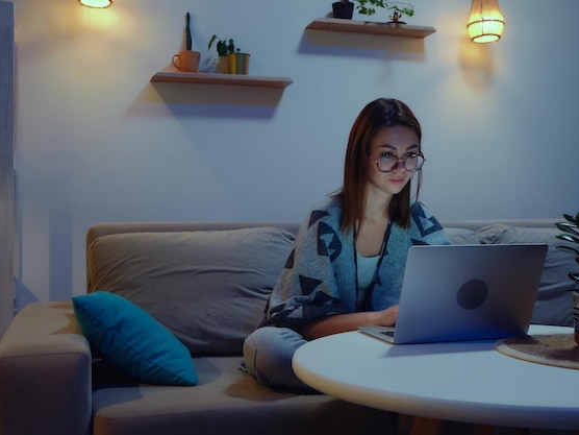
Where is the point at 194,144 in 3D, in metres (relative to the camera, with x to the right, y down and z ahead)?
(-0.36, -0.28, 2.79)

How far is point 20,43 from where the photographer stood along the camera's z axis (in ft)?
8.52

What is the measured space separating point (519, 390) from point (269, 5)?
2178 millimetres

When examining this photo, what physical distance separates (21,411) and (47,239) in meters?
1.23

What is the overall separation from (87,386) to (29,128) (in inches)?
53.7

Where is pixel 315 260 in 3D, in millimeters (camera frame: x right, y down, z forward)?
(64, 108, 1856)

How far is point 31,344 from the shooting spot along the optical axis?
1538mm

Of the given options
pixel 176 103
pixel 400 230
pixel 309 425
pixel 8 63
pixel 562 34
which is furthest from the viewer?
pixel 562 34

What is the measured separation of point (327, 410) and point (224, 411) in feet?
0.77

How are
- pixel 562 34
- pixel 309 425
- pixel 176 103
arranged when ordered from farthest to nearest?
pixel 562 34, pixel 176 103, pixel 309 425

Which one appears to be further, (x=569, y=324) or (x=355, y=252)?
(x=569, y=324)

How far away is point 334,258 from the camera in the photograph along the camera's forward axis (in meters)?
1.87

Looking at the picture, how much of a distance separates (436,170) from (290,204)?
66 centimetres

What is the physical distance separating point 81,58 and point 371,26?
44.1 inches

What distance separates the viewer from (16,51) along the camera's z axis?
2583mm

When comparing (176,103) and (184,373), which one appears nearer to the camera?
(184,373)

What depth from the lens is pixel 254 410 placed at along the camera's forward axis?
1605 millimetres

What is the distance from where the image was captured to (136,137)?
272cm

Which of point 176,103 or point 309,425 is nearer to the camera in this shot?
point 309,425

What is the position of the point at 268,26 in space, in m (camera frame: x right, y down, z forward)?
(-0.08, -0.74, 2.87)

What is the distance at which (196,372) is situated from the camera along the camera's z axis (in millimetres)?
1925

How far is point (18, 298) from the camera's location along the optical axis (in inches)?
102

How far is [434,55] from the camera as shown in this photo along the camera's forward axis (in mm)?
3110
